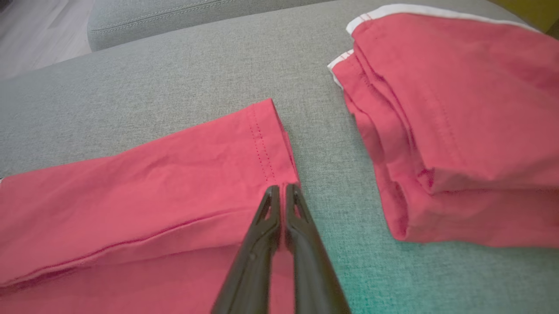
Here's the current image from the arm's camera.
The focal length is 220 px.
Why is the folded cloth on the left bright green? It isn't green; the folded cloth on the left is a pinkish red.
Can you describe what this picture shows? Dark gripper fingers reach over a grey fabric surface, like a sofa seat, with folded pinkish-red cloth lying on the left and on the right.
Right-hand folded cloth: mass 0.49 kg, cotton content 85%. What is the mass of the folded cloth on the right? 0.49 kg
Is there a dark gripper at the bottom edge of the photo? Yes, dark gripper fingers reach up from the bottom edge.
How far from the camera would you say the stitched red hem at pixel (267, 144) is? No need to be exact. 0.13 m.
